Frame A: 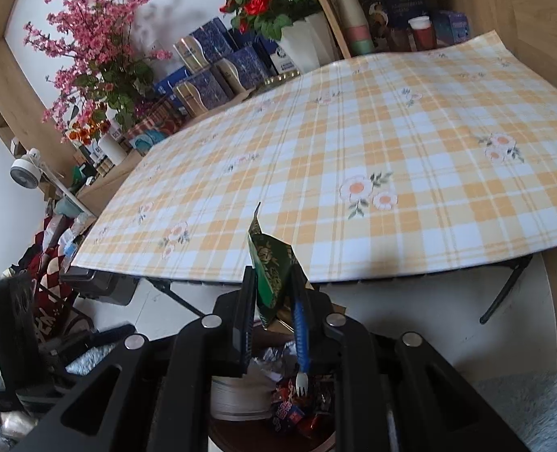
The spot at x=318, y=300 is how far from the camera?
The spot at x=318, y=300 sits about 8.9 centimetres away.
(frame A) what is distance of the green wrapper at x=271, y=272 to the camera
9.7 centimetres from the camera.
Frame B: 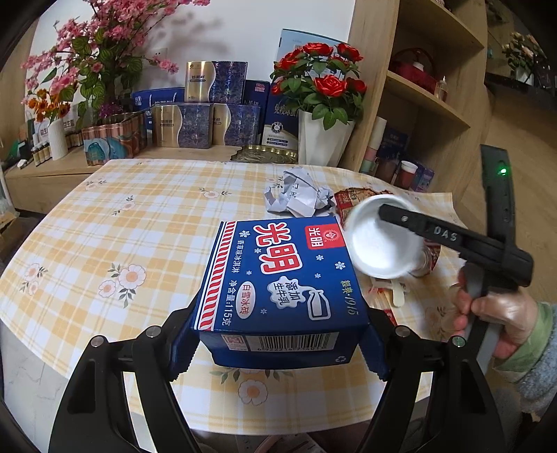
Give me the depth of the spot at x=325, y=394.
About 15.6 centimetres.
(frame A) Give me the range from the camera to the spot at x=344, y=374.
Somewhere near 5.5 centimetres.
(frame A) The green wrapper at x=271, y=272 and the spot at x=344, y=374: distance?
Approximately 5.0 centimetres.
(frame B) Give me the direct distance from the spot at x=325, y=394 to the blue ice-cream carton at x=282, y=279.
Approximately 14.9 centimetres.
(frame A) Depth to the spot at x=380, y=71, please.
Looks like 44.3 centimetres.
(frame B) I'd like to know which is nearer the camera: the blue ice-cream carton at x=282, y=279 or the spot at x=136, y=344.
Pretty sure it's the spot at x=136, y=344.
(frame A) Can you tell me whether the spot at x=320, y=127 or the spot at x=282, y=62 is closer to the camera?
The spot at x=320, y=127 sits closer.
